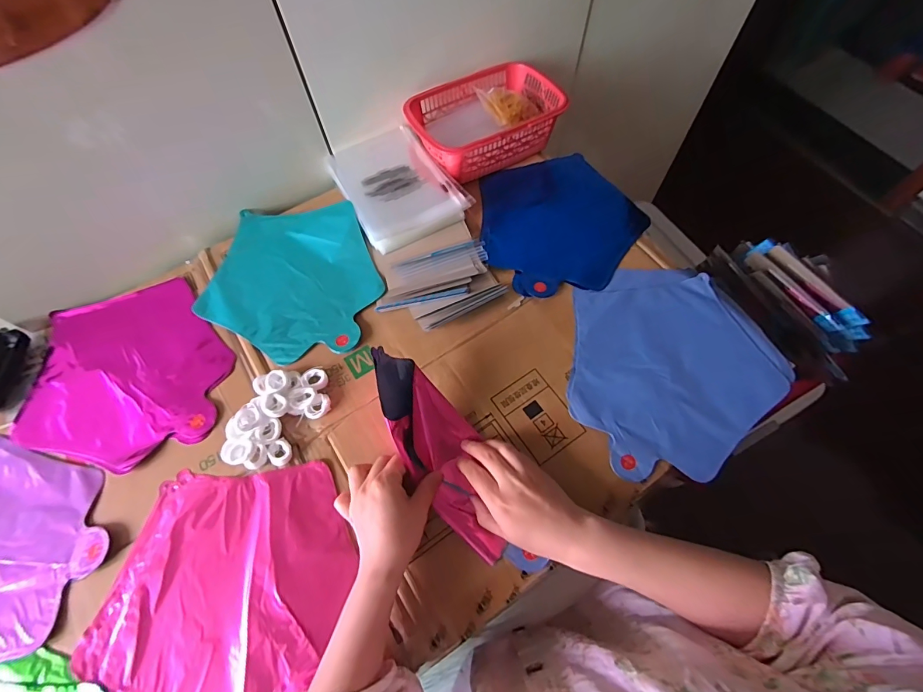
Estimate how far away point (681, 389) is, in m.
0.479
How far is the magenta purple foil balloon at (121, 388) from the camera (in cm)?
50.5
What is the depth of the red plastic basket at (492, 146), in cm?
62.3
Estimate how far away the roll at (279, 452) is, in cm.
44.4
